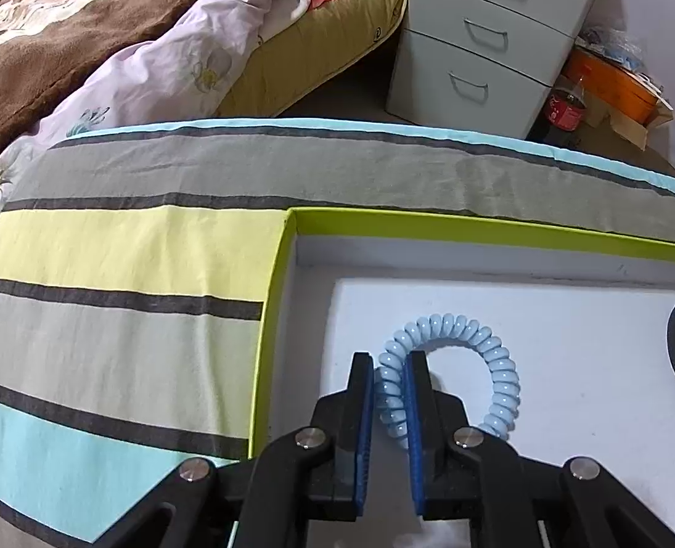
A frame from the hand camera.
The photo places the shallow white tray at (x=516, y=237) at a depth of 5.3 in.
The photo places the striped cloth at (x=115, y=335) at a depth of 5.2 in.
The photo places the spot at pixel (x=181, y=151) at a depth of 7.2 in.
